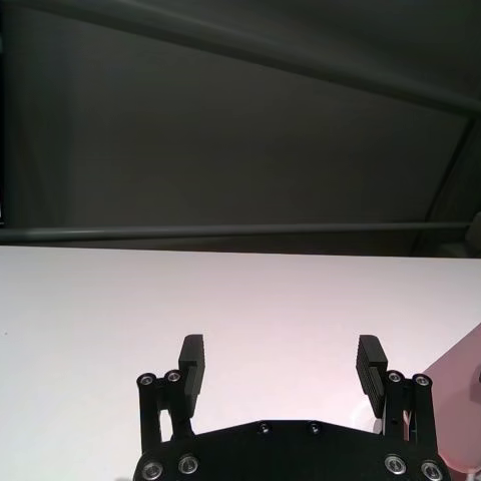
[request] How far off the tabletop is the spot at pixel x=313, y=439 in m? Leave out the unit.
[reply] 0.148
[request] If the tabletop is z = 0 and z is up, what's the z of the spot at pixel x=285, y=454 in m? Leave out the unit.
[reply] 0.147
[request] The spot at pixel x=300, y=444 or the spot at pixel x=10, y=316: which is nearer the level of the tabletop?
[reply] spot at pixel x=10, y=316
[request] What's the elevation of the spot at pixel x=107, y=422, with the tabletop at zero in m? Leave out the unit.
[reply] 0.000
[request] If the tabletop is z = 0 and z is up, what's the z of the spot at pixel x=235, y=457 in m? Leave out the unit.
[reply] 0.144
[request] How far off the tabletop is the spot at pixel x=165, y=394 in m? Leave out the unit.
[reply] 0.116
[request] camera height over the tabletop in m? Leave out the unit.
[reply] 0.237
